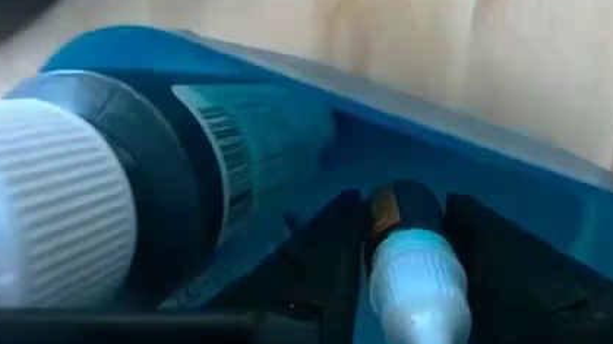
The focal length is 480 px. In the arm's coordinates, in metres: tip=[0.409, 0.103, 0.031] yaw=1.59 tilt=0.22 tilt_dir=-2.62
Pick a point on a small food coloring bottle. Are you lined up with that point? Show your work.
Small food coloring bottle: pixel (411, 284)
Spot straight below the gripper: (411, 217)
Error right in the picture ≈ 0.000 m
Error up in the picture ≈ 0.002 m
Picture right, in the arm's axes = (cos(yaw), sin(yaw)) = (cos(1.59), sin(1.59)) = (-0.019, 1.000)
Picture up, in the arm's axes = (-sin(yaw), cos(yaw)) = (-1.000, -0.019)
Move = error right × picture right + error up × picture up = 0.000 × (-0.019, 1.000) + 0.002 × (-1.000, -0.019) = (-0.002, 0.000) m
Goal = tip + move = (0.409, 0.103) + (-0.002, 0.000) = (0.407, 0.103) m
Length of the move = √((-0.002)² + 0.000²) = 0.002 m
Lined up (within 0.02 m)? 0.002 < 0.02, so yes
